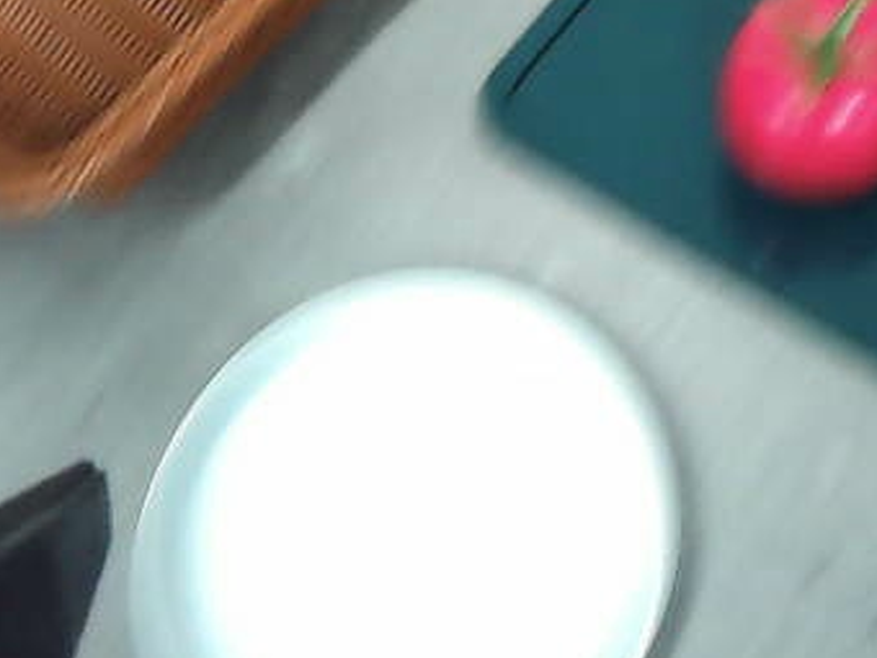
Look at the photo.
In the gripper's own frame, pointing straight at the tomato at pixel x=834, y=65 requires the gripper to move down.
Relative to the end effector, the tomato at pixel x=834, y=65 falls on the right.
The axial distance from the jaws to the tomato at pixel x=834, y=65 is 0.291 meters.
